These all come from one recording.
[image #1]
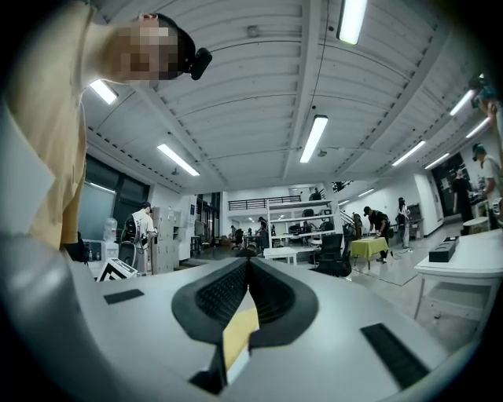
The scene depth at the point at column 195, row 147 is 230 cm.
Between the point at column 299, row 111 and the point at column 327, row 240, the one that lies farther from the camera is the point at column 327, row 240.
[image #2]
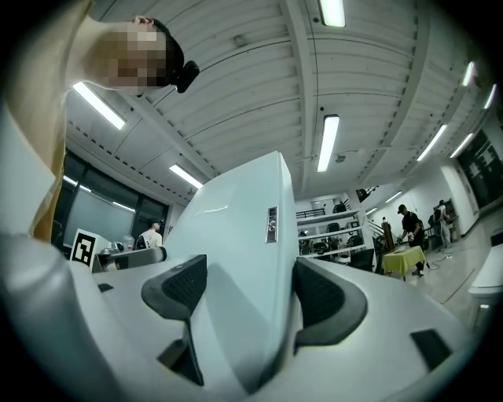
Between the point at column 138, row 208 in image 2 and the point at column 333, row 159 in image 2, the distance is 551 cm.
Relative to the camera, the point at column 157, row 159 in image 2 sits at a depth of 220 cm.
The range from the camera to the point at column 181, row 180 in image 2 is 302 cm.
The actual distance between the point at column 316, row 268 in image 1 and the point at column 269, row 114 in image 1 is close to 278 cm.
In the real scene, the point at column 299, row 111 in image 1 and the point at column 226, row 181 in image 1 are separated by 327 cm, point to point.
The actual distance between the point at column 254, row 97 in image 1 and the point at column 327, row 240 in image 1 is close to 285 cm.
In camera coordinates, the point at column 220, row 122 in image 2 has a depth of 163 cm.
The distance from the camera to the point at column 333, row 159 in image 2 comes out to 236 cm.
